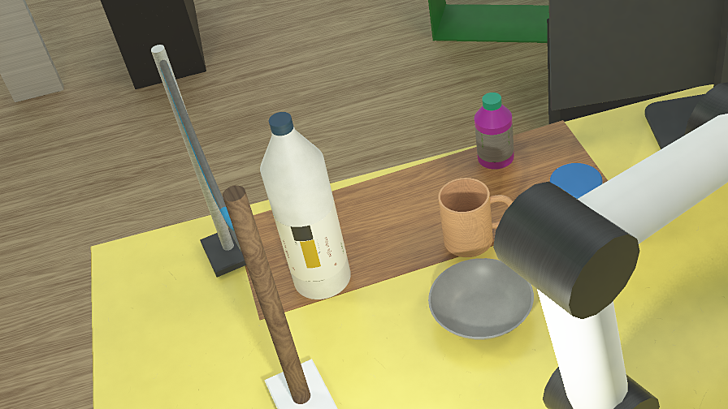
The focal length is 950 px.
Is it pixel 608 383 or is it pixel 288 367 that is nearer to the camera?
pixel 608 383

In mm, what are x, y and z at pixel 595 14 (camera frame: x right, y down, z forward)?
(335, -276, 1383)

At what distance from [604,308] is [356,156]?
209.3 centimetres

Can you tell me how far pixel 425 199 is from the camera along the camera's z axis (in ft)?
5.06

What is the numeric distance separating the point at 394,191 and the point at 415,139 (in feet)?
4.68

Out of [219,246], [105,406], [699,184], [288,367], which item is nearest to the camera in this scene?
[699,184]

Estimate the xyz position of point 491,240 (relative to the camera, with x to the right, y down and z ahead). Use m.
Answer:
(0.194, 0.055, 1.447)

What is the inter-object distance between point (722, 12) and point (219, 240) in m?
0.84

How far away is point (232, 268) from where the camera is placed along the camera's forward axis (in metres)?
1.48

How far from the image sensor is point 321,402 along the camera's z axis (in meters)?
1.27

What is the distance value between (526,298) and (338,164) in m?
1.66

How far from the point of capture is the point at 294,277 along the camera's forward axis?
141.3cm

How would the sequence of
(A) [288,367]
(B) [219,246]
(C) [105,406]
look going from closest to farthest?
(A) [288,367], (C) [105,406], (B) [219,246]

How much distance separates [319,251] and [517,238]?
54.1cm

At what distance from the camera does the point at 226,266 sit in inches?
58.18

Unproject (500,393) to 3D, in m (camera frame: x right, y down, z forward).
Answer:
(0.179, 0.250, 1.257)

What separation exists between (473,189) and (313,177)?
0.29 m

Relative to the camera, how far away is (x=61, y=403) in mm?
2435

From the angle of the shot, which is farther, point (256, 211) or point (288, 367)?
point (256, 211)

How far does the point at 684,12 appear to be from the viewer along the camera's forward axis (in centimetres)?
139.3

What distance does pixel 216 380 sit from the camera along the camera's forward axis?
1342 mm

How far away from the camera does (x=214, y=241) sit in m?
1.52

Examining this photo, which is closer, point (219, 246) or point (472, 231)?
point (472, 231)
